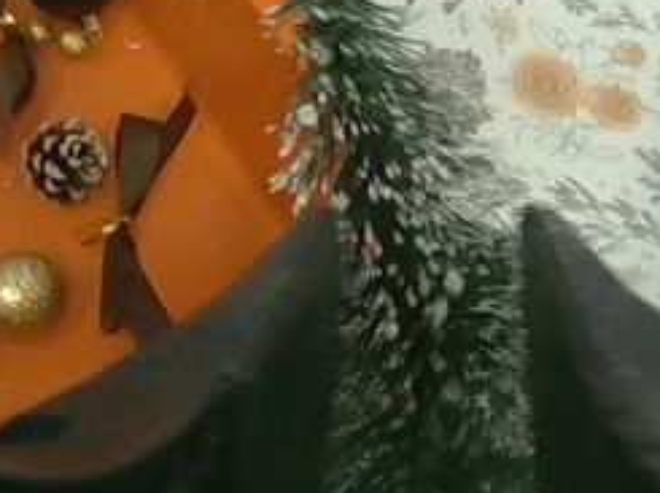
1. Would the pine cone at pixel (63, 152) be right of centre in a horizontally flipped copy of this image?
yes
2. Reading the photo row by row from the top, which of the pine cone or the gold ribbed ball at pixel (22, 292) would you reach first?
the pine cone
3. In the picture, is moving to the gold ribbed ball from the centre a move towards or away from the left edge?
towards
